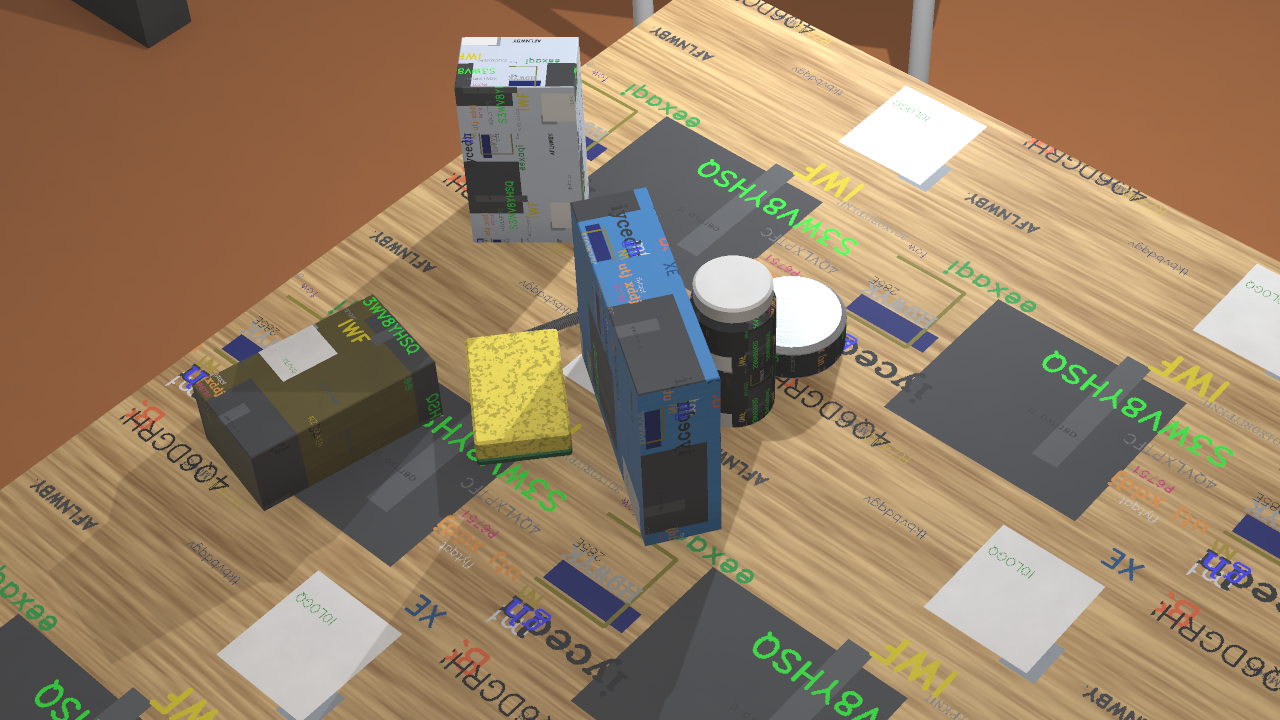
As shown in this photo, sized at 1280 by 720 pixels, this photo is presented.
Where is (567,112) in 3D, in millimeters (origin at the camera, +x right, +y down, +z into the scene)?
(-56, -192, 1681)

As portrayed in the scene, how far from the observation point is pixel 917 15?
9.307 feet

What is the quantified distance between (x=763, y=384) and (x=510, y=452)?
195mm

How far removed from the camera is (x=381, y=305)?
1656 millimetres

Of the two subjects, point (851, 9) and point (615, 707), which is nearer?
point (615, 707)

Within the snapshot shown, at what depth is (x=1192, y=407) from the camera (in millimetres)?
1639

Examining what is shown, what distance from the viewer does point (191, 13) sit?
10.463 ft

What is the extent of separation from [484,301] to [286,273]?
111.9cm

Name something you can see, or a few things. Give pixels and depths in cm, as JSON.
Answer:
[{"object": "sponge", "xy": [518, 397], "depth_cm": 163.4}, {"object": "box", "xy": [521, 136], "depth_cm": 170.1}]

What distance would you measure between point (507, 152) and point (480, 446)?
253 mm

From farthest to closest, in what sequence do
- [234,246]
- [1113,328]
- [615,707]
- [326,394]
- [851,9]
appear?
1. [851,9]
2. [234,246]
3. [1113,328]
4. [326,394]
5. [615,707]

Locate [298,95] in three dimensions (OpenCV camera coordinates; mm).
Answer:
(-481, -373, 3052)

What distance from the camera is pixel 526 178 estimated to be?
5.687 ft

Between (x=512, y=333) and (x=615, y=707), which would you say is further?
(x=512, y=333)

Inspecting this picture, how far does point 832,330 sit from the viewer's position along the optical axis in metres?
1.658

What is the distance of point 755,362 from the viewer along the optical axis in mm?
1586

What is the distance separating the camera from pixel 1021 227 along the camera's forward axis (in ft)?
5.839

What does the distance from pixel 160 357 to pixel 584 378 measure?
3.847 feet
